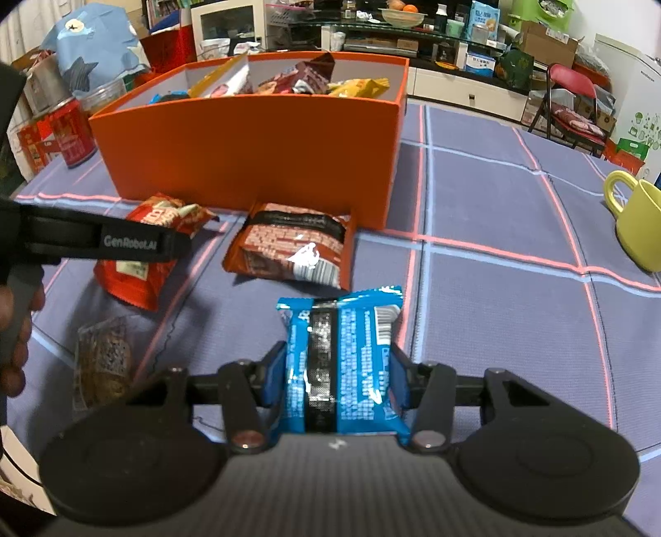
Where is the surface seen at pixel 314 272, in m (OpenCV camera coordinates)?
(-0.016, -0.001, 0.184)

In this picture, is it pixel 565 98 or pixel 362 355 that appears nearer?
pixel 362 355

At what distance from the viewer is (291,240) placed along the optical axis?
0.192m

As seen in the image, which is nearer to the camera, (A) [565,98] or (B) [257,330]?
(B) [257,330]

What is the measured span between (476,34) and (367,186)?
149.7cm

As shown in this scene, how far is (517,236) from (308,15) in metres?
1.711

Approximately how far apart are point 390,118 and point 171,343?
0.191 m

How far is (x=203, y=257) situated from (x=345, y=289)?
0.111 m

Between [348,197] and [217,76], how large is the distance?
0.142 meters

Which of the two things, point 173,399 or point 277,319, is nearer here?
point 173,399

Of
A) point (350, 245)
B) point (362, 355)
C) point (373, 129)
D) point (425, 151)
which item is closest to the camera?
point (362, 355)

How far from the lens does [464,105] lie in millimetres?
1255

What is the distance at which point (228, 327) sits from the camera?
0.179 metres

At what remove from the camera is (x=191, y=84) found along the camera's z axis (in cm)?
31.6

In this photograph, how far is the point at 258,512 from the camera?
0.037 meters

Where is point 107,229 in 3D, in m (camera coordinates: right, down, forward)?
(-0.102, -0.020, 0.105)

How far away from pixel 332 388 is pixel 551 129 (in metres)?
1.531

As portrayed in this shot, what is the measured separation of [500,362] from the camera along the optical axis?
165mm

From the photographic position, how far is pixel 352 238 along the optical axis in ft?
0.693

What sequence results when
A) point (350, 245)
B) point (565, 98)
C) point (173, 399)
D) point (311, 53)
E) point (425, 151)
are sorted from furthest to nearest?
point (565, 98) → point (425, 151) → point (311, 53) → point (350, 245) → point (173, 399)

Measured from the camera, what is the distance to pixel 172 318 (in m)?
0.181

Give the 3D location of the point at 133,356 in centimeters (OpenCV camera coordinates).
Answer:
(-13.3, 5.3, 16.0)

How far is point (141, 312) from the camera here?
182 millimetres
